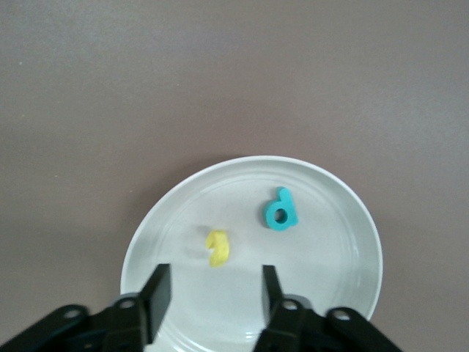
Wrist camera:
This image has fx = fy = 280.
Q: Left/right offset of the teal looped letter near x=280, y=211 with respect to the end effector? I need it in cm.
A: Should be 4.5cm to the right.
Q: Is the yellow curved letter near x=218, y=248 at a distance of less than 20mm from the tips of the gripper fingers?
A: no
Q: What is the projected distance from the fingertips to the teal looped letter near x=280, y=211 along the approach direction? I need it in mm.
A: Roughly 60mm.
